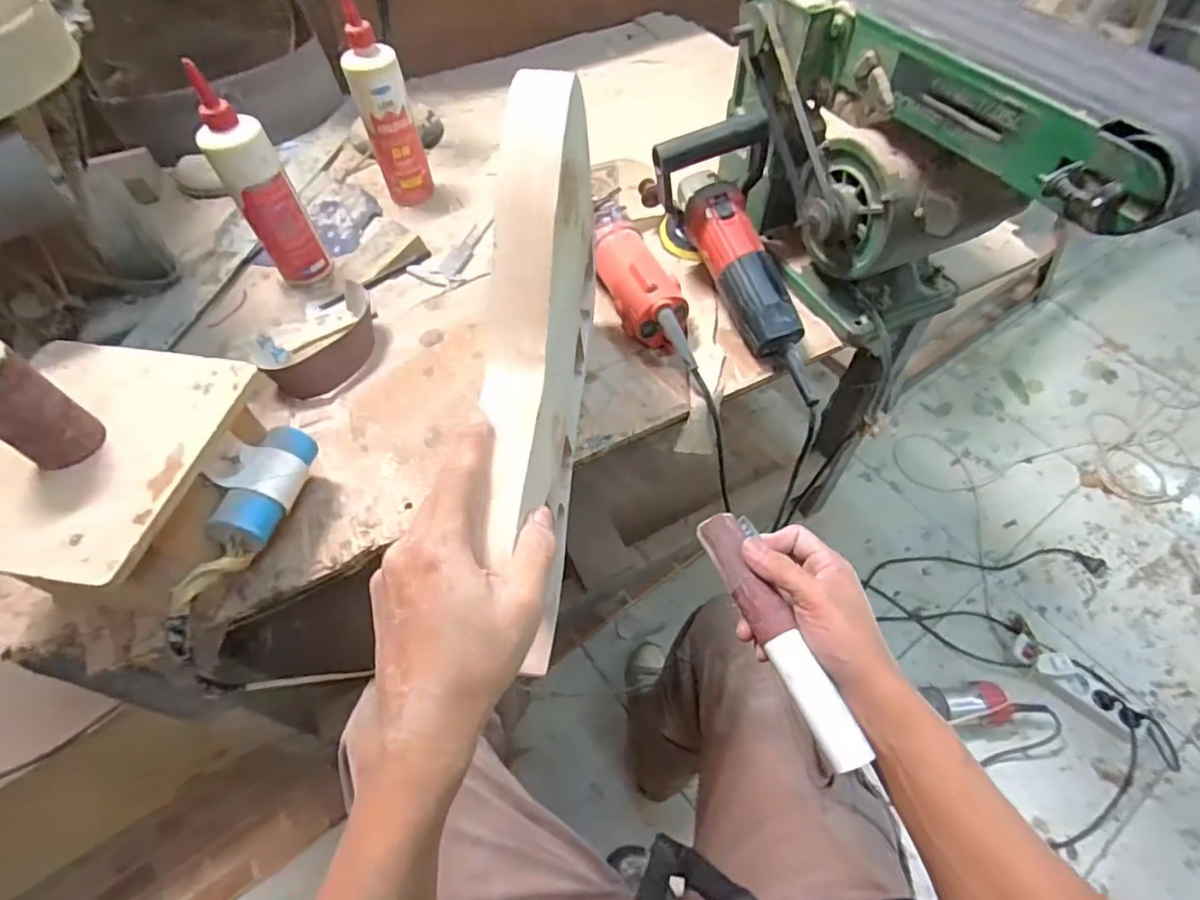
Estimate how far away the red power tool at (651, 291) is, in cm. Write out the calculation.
Edge pixels: (601, 199), (691, 371)
Actual size across the view ≈ 21.7 cm
Size in the image = √((691 − 601)² + (371 − 199)²) = 194 px
Focal length ≈ 570 px
Depth = focal length × actual size ÷ size in the image = 570 × 21.7 ÷ 194 = 63.8 cm
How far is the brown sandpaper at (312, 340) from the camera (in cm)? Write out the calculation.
Edge pixels: (258, 367), (368, 295)
Actual size across the view ≈ 15.0 cm
Size in the image = √((368 − 258)² + (367 − 295)²) = 131 px
Depth = focal length × actual size ÷ size in the image = 570 × 15.0 ÷ 131 = 65.3 cm
